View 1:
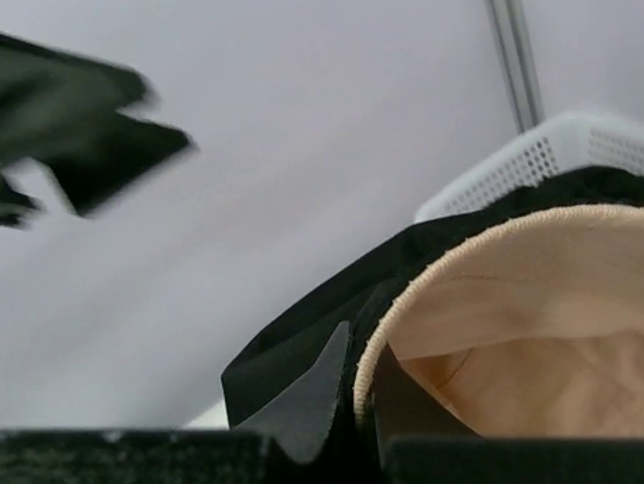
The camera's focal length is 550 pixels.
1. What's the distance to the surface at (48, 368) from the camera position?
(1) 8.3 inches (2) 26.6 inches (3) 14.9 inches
2
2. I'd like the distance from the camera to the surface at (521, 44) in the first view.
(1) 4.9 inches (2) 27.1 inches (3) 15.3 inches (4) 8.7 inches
2
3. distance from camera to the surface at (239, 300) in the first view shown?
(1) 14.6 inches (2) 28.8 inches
2
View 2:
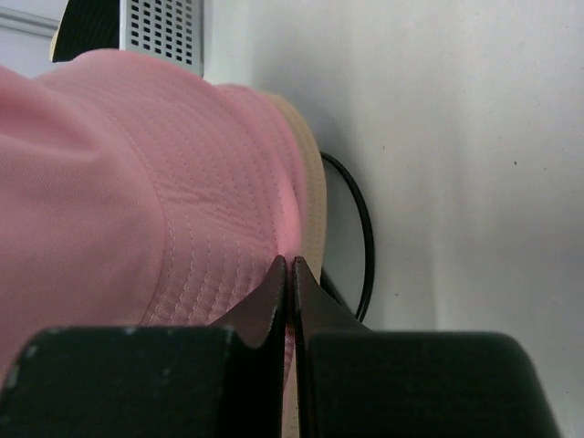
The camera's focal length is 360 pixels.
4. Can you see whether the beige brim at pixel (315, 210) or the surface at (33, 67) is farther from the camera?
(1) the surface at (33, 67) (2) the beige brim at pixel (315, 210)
1
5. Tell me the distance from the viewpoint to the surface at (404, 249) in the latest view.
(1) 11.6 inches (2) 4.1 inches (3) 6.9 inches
3
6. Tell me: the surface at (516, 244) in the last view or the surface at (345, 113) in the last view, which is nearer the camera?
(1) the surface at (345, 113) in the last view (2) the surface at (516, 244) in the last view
2
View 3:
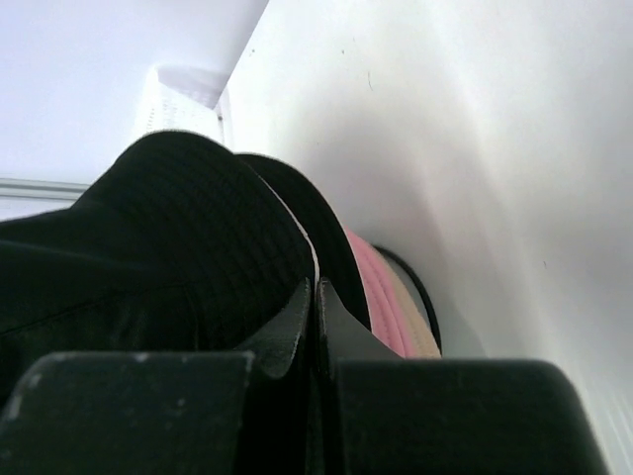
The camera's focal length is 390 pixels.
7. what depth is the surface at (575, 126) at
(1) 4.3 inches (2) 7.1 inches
2
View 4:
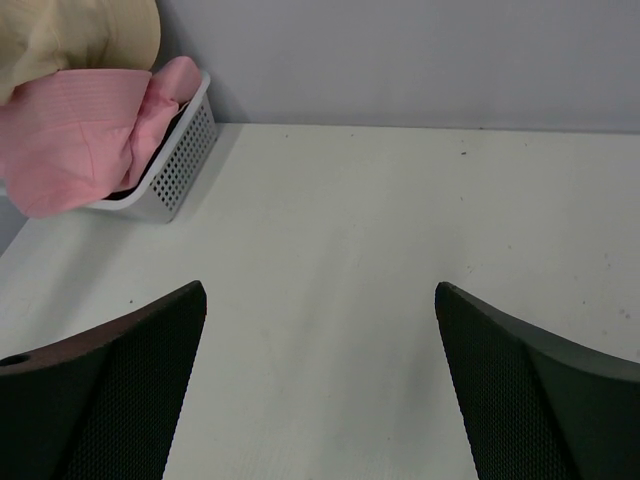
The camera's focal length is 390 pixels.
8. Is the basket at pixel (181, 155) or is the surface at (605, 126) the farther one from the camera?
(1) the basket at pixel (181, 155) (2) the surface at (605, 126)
1
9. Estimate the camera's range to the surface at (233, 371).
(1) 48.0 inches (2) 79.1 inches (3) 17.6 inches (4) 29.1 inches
3
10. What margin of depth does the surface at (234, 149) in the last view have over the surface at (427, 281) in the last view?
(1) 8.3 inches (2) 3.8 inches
1
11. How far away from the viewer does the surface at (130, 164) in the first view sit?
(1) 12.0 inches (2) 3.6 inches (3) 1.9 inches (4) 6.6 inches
1
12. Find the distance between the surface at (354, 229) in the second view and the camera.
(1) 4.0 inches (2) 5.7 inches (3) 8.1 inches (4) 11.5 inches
3
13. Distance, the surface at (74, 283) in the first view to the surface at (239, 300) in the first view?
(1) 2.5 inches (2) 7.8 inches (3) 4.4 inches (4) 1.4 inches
2
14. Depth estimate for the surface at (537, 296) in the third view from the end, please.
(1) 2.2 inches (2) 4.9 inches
2
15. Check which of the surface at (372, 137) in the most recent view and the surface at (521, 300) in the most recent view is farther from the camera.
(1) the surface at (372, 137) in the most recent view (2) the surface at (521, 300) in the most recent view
1
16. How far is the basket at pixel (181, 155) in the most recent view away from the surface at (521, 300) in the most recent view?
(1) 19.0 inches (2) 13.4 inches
1
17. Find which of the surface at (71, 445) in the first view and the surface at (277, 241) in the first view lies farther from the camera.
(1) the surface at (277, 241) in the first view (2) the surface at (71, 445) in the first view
1
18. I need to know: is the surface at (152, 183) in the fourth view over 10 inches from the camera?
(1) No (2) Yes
2
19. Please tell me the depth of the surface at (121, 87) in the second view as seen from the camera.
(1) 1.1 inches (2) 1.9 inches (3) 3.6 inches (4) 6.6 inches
4
